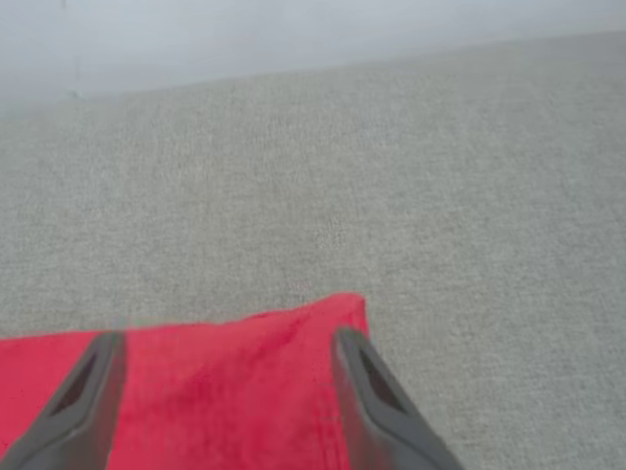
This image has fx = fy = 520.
Please tell me the depth of point <371, 440> as seen from the camera.
8.1 centimetres
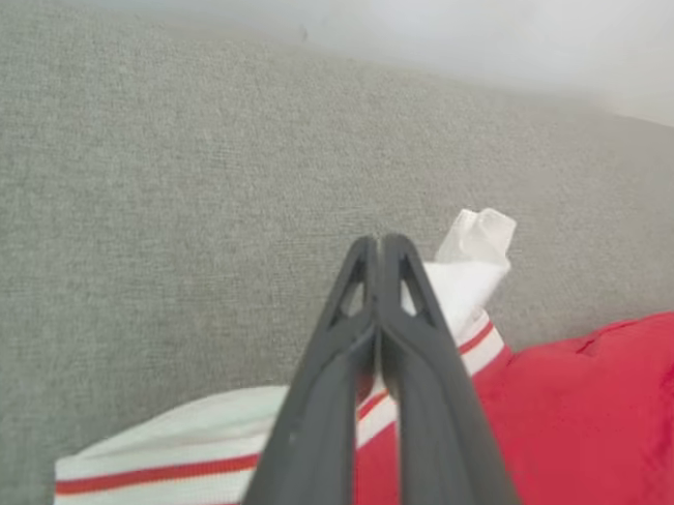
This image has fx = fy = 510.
Please tell me the depth of point <57, 280> as seen from the camera.
17.7 centimetres
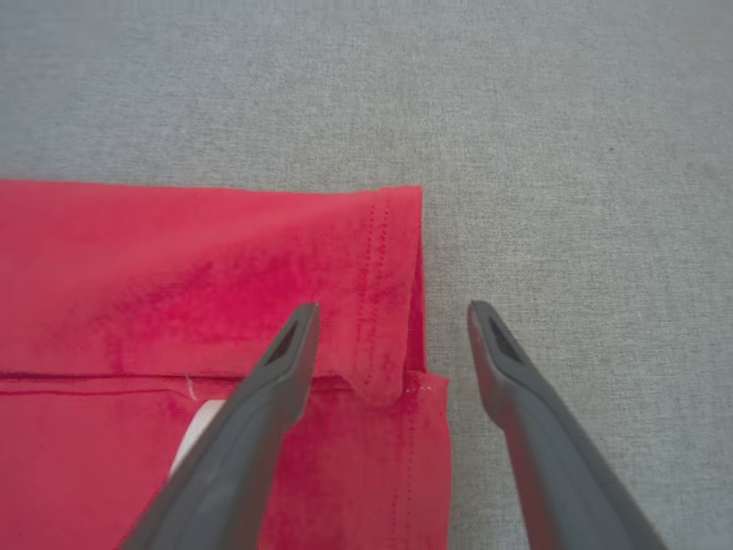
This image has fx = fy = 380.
Please tell me the depth of point <676, 297> as seen from the camera.
14.7 centimetres
